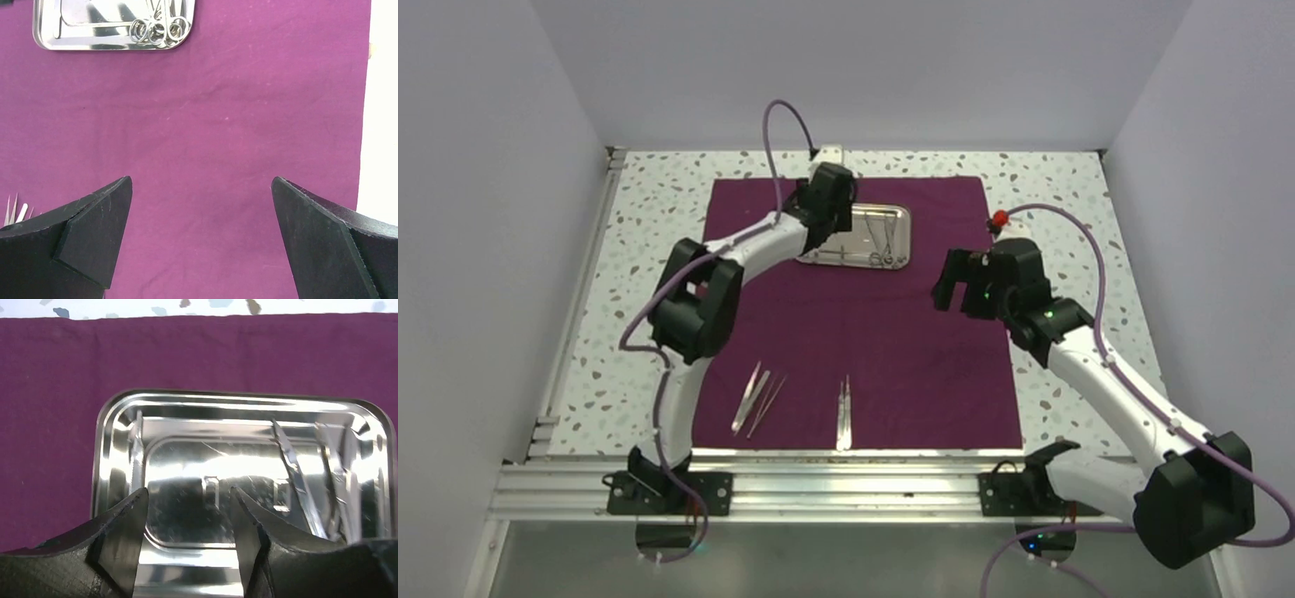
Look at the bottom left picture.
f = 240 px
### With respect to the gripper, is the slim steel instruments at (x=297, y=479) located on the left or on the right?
right

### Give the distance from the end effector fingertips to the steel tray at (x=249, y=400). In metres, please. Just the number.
0.099

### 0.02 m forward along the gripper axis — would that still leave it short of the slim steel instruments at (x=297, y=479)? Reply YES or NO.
YES.

